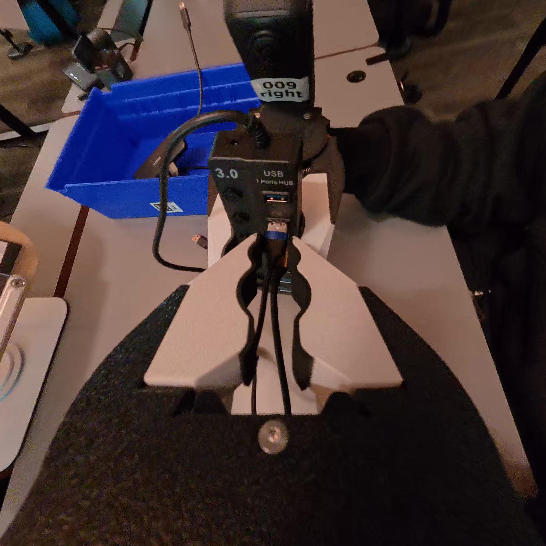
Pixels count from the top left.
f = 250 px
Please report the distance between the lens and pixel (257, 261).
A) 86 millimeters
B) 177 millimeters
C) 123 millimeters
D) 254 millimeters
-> C) 123 millimeters
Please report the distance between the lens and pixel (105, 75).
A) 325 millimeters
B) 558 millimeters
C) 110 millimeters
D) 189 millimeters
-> B) 558 millimeters
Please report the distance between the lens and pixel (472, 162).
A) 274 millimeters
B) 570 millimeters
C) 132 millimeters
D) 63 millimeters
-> A) 274 millimeters
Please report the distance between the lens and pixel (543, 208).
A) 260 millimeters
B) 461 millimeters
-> A) 260 millimeters
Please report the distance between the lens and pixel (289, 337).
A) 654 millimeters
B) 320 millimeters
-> B) 320 millimeters
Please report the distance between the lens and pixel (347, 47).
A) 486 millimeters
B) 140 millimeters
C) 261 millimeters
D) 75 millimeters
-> A) 486 millimeters
